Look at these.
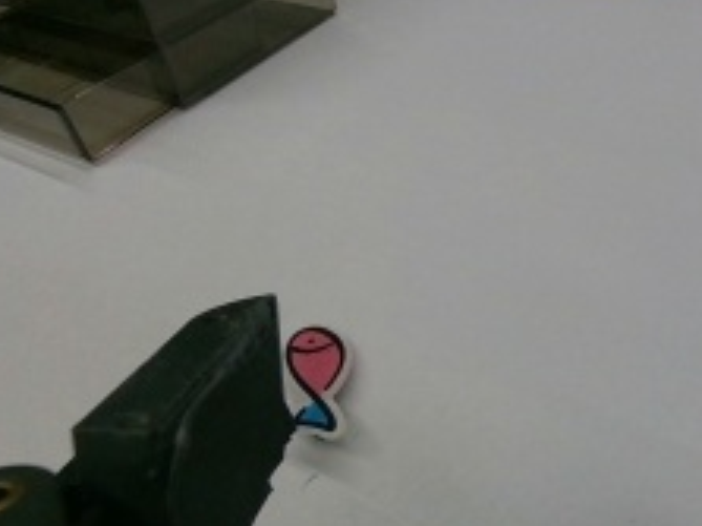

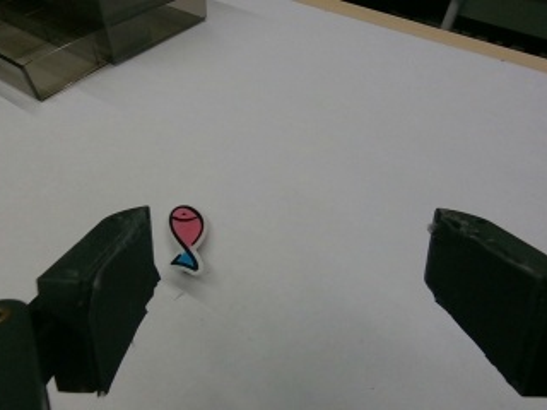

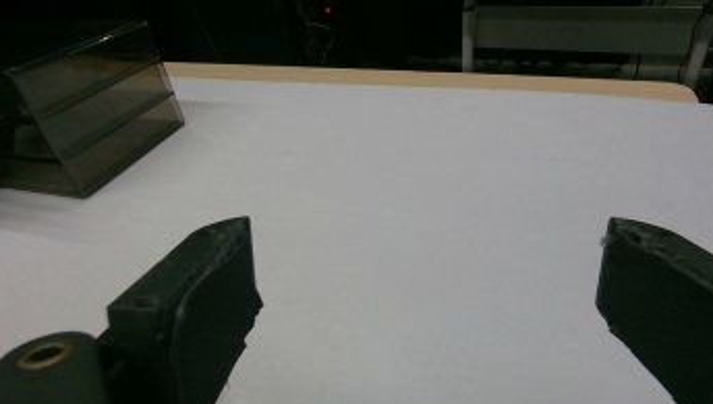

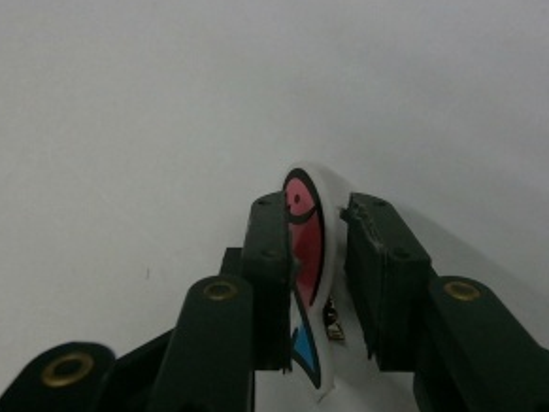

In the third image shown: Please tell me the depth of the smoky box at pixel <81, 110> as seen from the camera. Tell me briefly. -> It's 36.6 cm away.
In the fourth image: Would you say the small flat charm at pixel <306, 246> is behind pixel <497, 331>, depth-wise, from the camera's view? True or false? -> True
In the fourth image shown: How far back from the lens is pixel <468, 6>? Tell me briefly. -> Depth: 12.1 cm.
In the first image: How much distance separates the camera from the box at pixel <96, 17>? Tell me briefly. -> That's 38.6 cm.
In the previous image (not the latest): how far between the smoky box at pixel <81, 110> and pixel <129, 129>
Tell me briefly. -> Roughly 4.5 cm.
